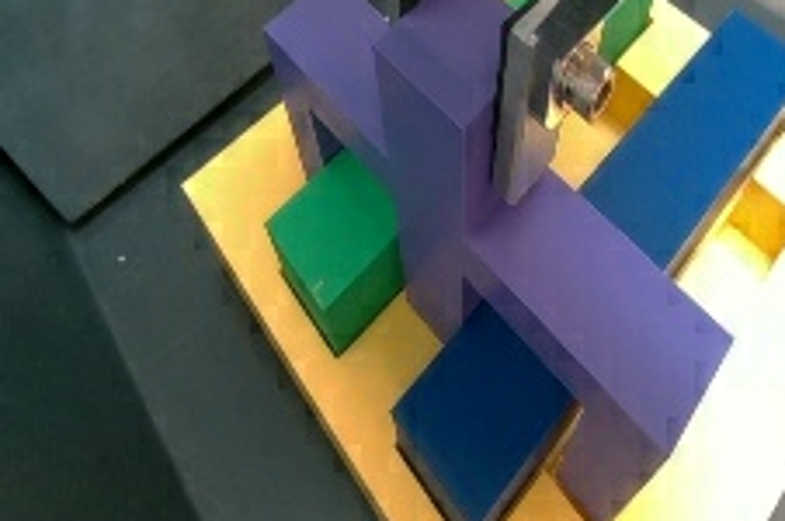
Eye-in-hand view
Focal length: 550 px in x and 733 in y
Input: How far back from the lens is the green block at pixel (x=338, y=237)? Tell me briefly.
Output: It's roughly 7.7 inches from the lens.
